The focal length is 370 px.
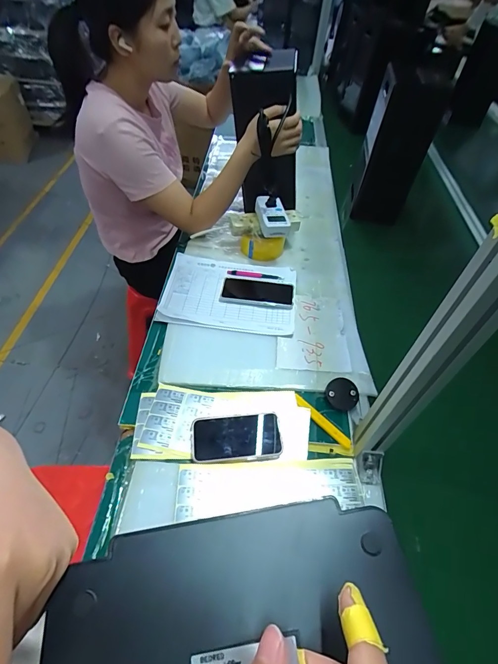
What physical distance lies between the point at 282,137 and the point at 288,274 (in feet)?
1.017

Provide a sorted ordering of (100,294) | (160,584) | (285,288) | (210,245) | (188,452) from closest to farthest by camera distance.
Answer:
1. (160,584)
2. (188,452)
3. (285,288)
4. (210,245)
5. (100,294)

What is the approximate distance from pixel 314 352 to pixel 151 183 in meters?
0.533

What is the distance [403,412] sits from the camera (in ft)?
1.633

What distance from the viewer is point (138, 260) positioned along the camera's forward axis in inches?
43.57

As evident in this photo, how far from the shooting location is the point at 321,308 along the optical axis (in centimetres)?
81.7

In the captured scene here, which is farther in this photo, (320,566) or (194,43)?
(194,43)

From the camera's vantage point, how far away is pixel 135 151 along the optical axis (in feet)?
2.505

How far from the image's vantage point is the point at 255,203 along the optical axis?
884 millimetres

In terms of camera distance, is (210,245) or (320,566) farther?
(210,245)

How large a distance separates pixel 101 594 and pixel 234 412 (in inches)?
17.65

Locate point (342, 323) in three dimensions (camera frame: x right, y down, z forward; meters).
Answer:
(0.203, -0.019, 0.793)

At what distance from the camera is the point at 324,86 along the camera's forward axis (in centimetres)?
202.4

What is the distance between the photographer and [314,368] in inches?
28.05

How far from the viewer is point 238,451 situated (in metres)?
0.597

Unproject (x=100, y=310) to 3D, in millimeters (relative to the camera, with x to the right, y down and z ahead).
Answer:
(-730, -106, 1797)

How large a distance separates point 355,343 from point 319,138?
3.600 feet

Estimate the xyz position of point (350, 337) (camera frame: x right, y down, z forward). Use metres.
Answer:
(0.214, 0.011, 0.768)

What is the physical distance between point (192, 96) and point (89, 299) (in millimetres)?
1178

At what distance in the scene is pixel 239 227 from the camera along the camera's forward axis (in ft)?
2.899

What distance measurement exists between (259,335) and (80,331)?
124.9 cm

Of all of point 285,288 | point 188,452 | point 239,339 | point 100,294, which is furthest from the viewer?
point 100,294
